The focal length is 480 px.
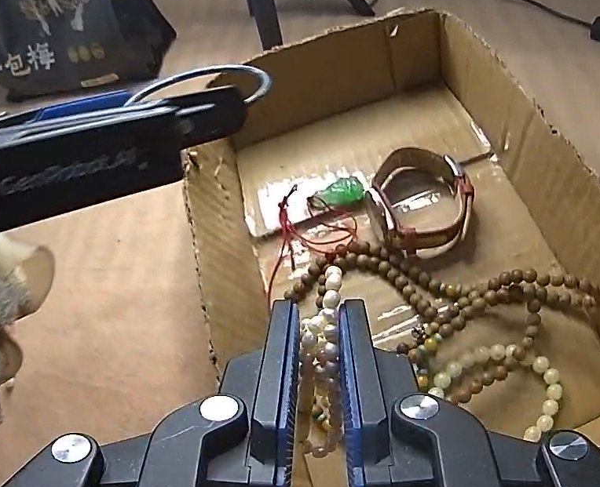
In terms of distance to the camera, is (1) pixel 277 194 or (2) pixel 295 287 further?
(1) pixel 277 194

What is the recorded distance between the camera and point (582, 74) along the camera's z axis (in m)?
0.287

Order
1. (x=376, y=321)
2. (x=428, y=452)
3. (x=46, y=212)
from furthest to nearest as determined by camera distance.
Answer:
(x=376, y=321) > (x=46, y=212) > (x=428, y=452)

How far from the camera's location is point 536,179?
229 mm

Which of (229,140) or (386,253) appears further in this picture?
(229,140)

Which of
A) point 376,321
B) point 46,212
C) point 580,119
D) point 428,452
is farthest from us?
point 580,119

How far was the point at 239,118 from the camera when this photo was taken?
0.175 metres

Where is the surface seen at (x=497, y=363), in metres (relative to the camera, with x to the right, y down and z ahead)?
(0.090, 0.057, 0.205)

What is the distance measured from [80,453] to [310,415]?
0.213ft

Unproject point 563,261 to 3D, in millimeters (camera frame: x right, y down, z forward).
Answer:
(134, 12, 220)

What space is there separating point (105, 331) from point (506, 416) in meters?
0.232

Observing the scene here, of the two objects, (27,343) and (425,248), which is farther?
(27,343)

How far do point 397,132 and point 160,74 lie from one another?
24.2 centimetres

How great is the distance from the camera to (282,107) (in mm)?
306

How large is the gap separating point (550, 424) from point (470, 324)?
6.4 centimetres

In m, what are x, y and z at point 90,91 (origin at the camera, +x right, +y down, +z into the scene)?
(-0.210, -0.147, 0.432)

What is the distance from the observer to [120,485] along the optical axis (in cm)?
6.5

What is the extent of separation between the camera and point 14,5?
0.368 meters

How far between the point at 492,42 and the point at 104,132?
0.320m

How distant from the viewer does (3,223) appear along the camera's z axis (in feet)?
0.306

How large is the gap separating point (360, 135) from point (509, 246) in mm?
119

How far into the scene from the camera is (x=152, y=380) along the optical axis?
0.259 meters

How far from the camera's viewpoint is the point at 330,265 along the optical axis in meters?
0.259
